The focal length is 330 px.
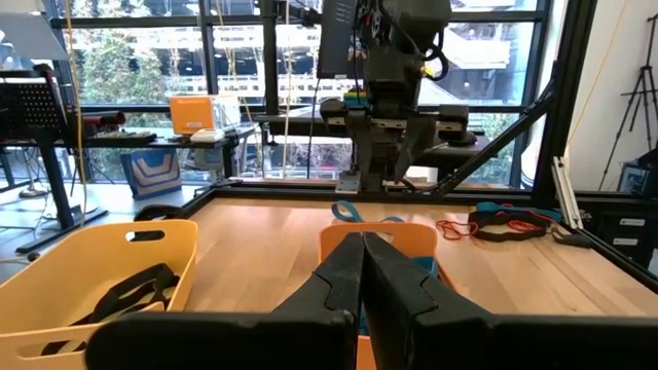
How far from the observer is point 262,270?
457 mm

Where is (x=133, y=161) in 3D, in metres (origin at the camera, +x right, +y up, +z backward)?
(-1.834, 0.243, -3.043)

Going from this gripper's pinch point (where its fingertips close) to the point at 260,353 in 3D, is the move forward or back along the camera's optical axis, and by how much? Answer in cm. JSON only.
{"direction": "back", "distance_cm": 7.5}

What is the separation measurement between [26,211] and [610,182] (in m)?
5.201

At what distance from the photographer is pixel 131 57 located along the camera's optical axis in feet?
10.640

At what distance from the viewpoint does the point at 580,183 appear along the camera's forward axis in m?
3.192

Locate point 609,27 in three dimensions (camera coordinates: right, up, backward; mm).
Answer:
(2363, 1374, -2810)

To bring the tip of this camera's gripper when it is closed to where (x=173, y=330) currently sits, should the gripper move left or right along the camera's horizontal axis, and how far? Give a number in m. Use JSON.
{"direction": "left", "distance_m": 0.026}

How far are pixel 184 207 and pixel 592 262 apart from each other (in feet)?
2.244

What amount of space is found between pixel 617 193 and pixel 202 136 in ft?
6.196

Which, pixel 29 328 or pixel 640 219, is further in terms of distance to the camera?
pixel 640 219

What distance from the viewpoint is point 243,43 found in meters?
3.213

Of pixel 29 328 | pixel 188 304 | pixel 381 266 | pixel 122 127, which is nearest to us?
pixel 381 266

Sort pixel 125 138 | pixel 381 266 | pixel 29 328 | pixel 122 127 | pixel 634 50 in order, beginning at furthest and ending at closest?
pixel 634 50
pixel 122 127
pixel 125 138
pixel 29 328
pixel 381 266

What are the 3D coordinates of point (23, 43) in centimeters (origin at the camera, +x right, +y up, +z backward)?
(-244.6, 114.4, -261.2)

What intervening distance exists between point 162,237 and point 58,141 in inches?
79.75

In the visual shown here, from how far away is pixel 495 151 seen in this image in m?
0.673

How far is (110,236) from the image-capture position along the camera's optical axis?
40.9 cm

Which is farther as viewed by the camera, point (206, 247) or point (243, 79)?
point (243, 79)

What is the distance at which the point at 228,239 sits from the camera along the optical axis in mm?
546

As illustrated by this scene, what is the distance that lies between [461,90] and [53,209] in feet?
12.468

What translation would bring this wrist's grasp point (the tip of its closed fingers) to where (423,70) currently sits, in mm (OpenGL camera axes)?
(95, 155, -274)

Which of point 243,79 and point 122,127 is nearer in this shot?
point 122,127

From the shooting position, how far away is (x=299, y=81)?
3108 millimetres

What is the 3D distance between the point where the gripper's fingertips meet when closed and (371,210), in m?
0.569

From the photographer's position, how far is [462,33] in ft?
10.384

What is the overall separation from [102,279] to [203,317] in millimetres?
466
